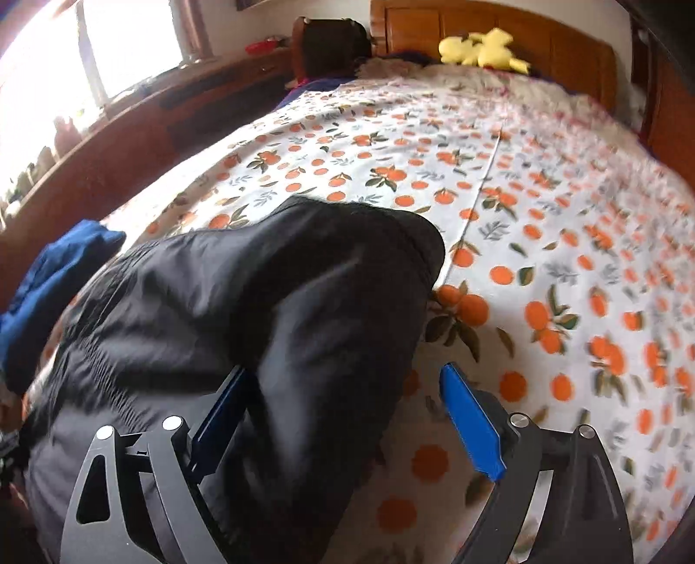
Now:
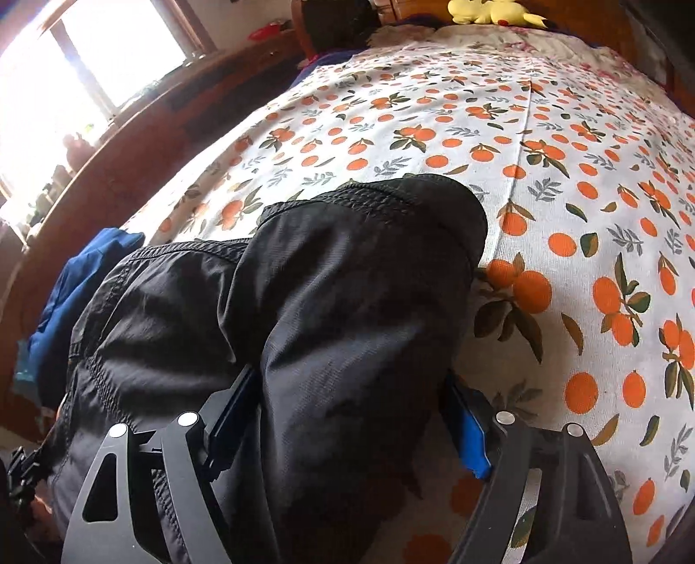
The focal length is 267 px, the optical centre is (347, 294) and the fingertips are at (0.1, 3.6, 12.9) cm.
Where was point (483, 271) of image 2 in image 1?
[434, 293]
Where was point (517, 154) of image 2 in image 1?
[474, 199]
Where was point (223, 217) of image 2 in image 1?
[211, 228]
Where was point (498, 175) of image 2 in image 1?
[455, 217]
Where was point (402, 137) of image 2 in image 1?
[377, 176]
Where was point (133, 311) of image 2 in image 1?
[132, 299]
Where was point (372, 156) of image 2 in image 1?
[349, 190]
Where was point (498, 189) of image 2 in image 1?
[453, 229]
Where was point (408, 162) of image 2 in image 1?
[380, 199]
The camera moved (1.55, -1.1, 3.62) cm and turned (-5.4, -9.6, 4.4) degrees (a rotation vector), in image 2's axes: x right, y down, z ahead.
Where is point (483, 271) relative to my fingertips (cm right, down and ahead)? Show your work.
Same point in image 1: (434, 293)
Lens distortion: too large to triangulate
Depth by eye ≈ 13.9 cm
Right of the camera ≈ 7.8 cm
Down from the camera ≈ -1.4 cm
From the fingertips = (right, down, depth) - fingertips = (7.8, -1.4, 13.9) - (0.1, 3.6, 12.9) = (7.7, -5.0, 1.0) cm
Is that point where the fingertips would close? no
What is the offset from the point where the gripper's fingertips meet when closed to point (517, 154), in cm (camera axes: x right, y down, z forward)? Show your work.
Same point in image 1: (474, 199)
Lens distortion: too large to triangulate
Depth by eye ≈ 18.2 cm
Right of the camera ≈ 15.5 cm
Down from the camera ≈ -12.9 cm
From the fingertips = (right, down, depth) - fingertips = (15.5, -12.9, 18.2) - (0.1, 3.6, 12.9) = (15.4, -16.5, 5.3) cm
Is that point where the fingertips would close? no
